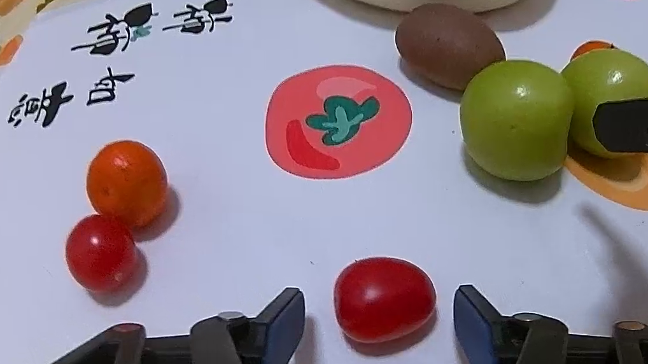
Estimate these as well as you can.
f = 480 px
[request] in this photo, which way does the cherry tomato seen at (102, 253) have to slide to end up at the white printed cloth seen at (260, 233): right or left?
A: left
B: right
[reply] B
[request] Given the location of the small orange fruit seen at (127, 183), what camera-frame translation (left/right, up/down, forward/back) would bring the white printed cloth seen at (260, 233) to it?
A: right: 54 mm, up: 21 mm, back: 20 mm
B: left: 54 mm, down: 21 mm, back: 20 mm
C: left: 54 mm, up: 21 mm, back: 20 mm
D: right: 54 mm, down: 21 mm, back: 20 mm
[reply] C
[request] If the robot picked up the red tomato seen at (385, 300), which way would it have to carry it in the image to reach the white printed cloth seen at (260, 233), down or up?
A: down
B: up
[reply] B
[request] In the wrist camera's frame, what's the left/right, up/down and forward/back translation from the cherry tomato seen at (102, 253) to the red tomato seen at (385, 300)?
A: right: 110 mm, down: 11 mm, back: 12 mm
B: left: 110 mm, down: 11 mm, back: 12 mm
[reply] A
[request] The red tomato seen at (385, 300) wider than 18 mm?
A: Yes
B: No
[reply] A
